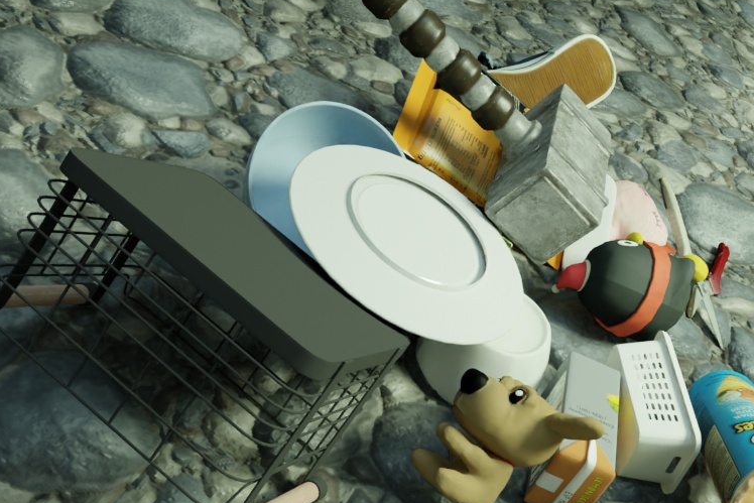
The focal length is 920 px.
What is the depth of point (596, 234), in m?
0.95
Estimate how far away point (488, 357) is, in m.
0.75
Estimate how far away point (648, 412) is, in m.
0.78
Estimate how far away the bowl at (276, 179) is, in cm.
79.2
